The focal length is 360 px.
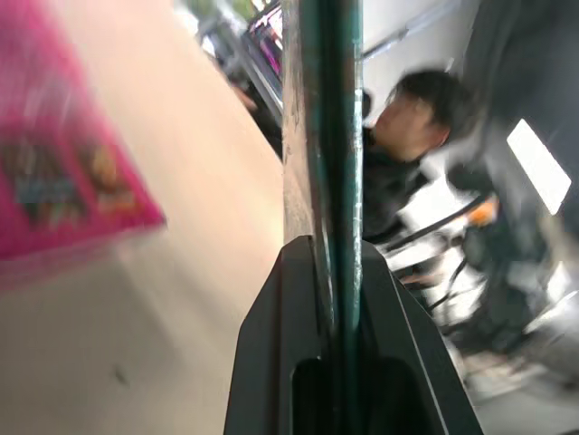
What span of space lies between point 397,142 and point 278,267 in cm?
91.2

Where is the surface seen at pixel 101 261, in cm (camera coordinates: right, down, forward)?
(-10.0, 2.2, 18.7)

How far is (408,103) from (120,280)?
87.7cm

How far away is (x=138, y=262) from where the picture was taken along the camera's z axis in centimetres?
21.1

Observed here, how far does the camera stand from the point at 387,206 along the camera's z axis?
921 mm

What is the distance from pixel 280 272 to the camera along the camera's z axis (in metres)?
0.072

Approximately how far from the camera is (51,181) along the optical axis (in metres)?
0.160

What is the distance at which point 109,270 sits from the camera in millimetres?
190

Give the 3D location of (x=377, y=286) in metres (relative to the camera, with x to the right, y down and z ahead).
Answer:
(0.017, 0.013, 0.068)

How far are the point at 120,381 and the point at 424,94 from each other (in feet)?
3.050

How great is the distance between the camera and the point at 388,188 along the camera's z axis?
0.922m

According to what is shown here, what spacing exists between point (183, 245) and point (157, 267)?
0.126ft

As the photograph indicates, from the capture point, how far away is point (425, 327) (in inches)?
2.51

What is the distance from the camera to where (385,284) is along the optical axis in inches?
2.73

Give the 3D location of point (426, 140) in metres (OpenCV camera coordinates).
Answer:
(0.349, -0.205, 0.911)

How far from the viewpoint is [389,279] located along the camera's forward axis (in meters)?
0.070
